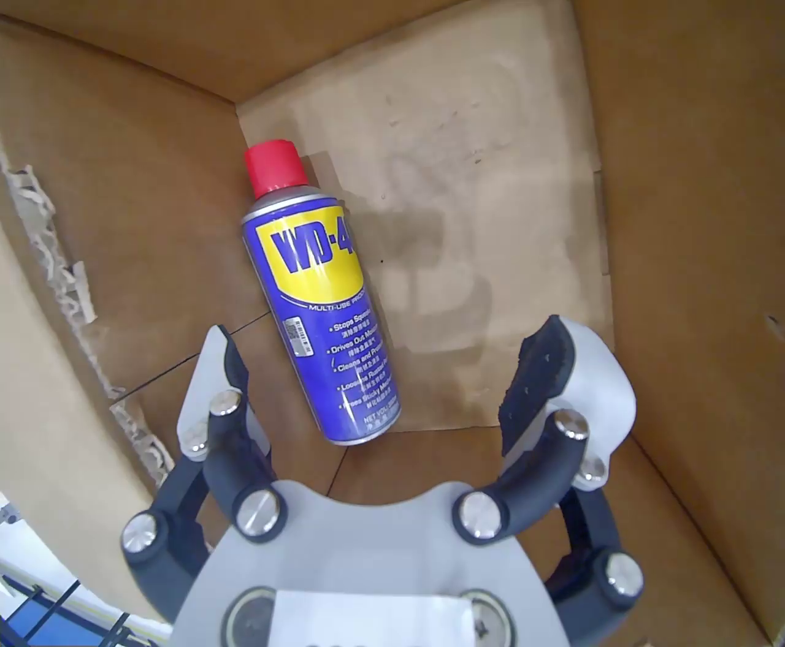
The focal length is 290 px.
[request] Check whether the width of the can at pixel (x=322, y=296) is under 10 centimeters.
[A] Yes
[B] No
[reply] A
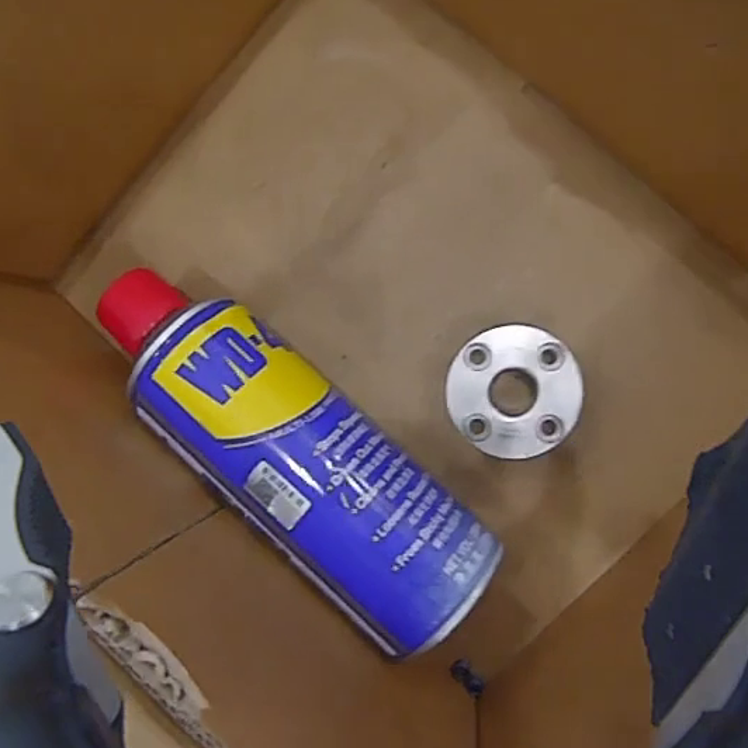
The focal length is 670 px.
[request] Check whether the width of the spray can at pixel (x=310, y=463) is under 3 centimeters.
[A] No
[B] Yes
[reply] A
